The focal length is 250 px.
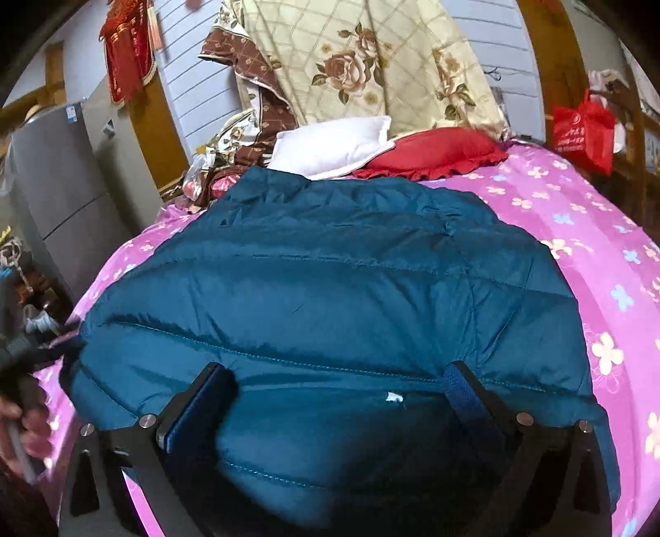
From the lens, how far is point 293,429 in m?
0.091

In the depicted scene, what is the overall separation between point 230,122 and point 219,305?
1065mm

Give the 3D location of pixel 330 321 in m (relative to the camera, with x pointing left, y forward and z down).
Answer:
(0.001, 0.118, 0.013)

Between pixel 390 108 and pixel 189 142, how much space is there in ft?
3.288

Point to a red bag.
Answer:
(585, 128)

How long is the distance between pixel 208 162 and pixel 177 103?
55.0 cm

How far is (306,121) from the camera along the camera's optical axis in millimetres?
803

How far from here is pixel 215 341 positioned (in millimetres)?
123

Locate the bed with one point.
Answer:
(597, 231)

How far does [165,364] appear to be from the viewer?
118 millimetres

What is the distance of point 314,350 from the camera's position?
0.115m

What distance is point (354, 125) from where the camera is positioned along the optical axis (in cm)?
66.0

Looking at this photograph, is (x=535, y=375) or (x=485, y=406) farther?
(x=535, y=375)

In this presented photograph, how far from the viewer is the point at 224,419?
95 millimetres

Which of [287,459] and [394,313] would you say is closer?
[287,459]

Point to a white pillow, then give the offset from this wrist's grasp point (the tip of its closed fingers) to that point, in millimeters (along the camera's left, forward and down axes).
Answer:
[330, 144], offset (4, 490, -446)

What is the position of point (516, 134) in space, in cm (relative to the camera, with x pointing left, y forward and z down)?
(-80.1, 71.3, -68.6)

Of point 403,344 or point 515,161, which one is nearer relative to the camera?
point 403,344

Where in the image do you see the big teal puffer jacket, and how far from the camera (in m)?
[330,289], 0.126 m

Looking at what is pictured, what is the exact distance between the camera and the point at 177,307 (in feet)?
0.433

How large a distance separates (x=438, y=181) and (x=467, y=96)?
1.394ft

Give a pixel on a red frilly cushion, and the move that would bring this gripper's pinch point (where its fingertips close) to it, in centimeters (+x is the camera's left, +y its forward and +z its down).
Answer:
(433,152), offset (-22.9, 34.6, -35.1)
